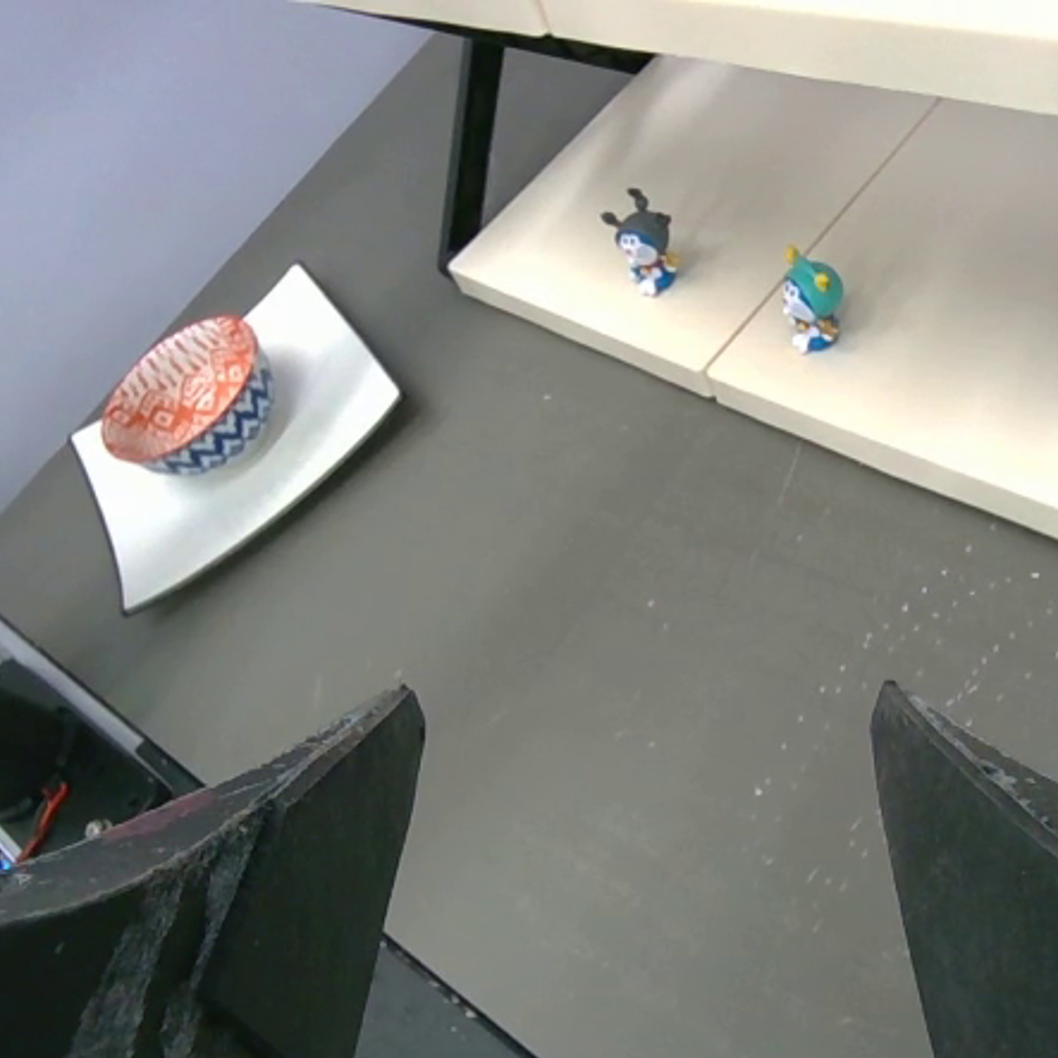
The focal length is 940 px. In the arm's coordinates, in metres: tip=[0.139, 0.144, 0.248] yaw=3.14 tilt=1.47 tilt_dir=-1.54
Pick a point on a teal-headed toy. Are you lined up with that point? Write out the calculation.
Teal-headed toy: at (815, 287)
Going straight down, the gripper lands at: (879, 987)
Error right in the picture ≈ 0.020 m (measured in the arm's xy plane; from this camera angle, the point appears left of the landing spot)
Error up in the picture ≈ 0.289 m
Picture right, in the arm's axes = (cos(yaw), sin(yaw)) = (cos(3.14), sin(3.14)) = (-1.000, 0.002)
Picture up, in the arm's axes = (-sin(yaw), cos(yaw)) = (-0.002, -1.000)
Move = error right · picture right + error up · picture up = 0.020 · (-1.000, 0.002) + 0.289 · (-0.002, -1.000) = (-0.021, -0.289) m
Target = tip + move = (0.139, 0.144) + (-0.021, -0.289) = (0.118, -0.145) m
Length of the move = √((-0.021)² + (-0.289)²) = 0.290 m
Lined up (within 0.02 m)? 0.290 ≥ 0.02, so no
